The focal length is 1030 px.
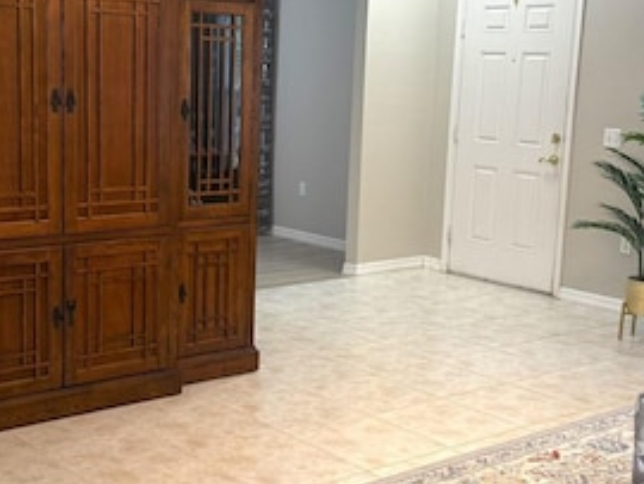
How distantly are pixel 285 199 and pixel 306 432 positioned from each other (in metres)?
5.10

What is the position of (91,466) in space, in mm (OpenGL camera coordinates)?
(-854, -829, -3788)

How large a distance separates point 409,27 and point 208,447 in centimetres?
430

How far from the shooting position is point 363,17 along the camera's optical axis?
7.27 metres

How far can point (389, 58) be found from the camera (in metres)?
7.41

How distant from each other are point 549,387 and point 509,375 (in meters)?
0.23

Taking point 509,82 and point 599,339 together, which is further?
point 509,82

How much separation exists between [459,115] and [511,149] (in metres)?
0.53

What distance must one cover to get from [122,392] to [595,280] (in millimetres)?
3588

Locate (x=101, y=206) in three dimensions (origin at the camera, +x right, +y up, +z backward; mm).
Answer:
(-920, 150, -4240)

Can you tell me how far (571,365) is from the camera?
545 centimetres

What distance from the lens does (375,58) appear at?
733cm

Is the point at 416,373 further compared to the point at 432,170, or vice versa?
the point at 432,170

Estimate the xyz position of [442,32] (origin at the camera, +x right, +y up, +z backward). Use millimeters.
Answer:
(878, 1543, -7604)

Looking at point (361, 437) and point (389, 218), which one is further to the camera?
point (389, 218)

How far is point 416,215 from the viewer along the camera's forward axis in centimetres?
781

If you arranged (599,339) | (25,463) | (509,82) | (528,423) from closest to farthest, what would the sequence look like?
1. (25,463)
2. (528,423)
3. (599,339)
4. (509,82)

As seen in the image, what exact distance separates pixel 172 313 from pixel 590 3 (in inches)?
144

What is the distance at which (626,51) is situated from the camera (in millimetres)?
6526

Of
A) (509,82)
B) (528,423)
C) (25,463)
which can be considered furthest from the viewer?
(509,82)

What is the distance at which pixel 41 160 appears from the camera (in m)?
4.04

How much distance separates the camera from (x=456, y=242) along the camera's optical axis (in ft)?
25.2

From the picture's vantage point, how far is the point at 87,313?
429 centimetres
